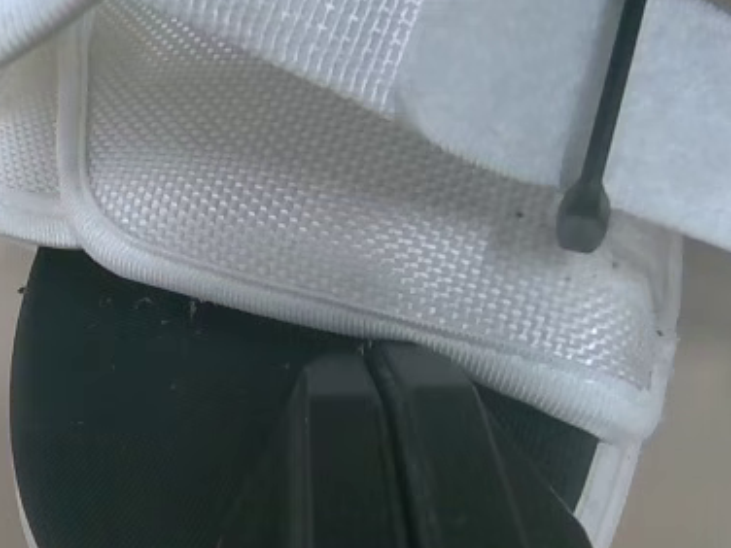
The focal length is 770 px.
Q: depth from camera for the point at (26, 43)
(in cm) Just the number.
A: 7.7
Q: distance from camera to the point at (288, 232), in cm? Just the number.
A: 9.4
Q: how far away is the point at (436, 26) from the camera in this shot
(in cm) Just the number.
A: 7.6
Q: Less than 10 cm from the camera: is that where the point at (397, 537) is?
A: yes
